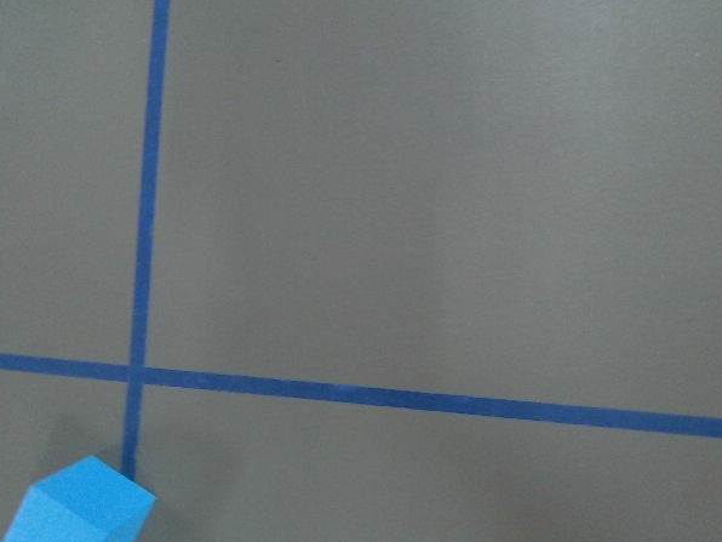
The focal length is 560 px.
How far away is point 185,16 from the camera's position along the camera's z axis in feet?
1.101

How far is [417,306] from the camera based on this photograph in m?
0.315

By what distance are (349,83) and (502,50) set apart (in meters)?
0.088

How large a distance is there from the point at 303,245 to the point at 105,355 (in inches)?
5.42

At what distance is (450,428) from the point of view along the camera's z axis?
12.25 inches

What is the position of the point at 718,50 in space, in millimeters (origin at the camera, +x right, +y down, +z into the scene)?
(192, -119, 298)

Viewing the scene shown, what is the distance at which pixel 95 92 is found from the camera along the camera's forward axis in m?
0.341

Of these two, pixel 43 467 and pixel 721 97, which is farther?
pixel 43 467

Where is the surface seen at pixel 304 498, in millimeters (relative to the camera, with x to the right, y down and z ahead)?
(-32, 130, 320)

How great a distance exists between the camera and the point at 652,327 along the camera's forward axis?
0.983ft

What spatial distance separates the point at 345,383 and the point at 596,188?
17.6cm

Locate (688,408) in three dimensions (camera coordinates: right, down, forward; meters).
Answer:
(0.173, 0.072, 0.296)

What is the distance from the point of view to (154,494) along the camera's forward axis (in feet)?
1.085

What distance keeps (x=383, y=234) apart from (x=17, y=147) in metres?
0.236

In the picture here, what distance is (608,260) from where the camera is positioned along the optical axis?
303mm

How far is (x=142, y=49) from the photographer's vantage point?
0.339 m

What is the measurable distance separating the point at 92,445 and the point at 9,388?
6.5 centimetres

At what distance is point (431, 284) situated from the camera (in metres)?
0.314

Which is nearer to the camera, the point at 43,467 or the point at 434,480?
the point at 434,480

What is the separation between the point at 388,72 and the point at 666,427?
0.808 feet
